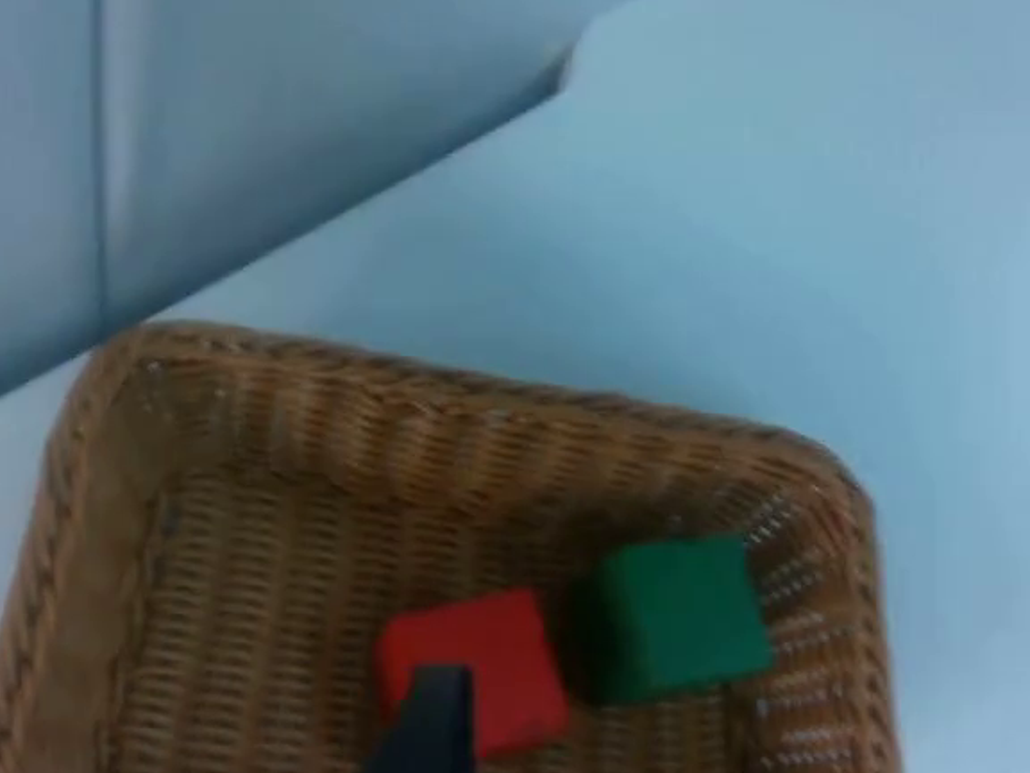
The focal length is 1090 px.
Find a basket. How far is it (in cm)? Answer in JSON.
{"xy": [253, 494], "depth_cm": 40.5}
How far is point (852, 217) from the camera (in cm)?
57.2
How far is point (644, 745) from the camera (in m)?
0.409
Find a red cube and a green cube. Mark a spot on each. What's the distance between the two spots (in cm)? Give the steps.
Red cube: pixel (490, 636), depth ≈ 35.4 cm
Green cube: pixel (666, 614), depth ≈ 37.5 cm
Offset in the image plane ≈ 6.0 cm
Depth offset = 37.5 - 35.4 = 2.1 cm
Straight-line distance = √(offset in the image plane² + depth offset²) = √(6.0² + 2.1²) = 6.4 cm
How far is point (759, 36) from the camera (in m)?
0.613
